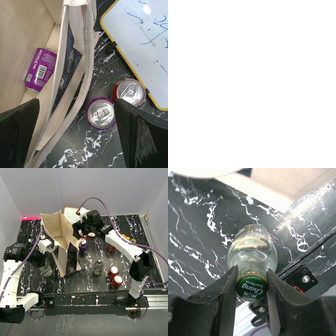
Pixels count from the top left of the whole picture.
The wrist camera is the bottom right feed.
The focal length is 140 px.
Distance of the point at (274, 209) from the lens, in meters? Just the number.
0.326
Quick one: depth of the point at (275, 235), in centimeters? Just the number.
34.6
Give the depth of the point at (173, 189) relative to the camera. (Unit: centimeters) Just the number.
31.1
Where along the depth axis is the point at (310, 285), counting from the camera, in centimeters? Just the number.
39.2
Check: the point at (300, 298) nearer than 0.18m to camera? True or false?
true
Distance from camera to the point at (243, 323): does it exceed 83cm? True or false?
false
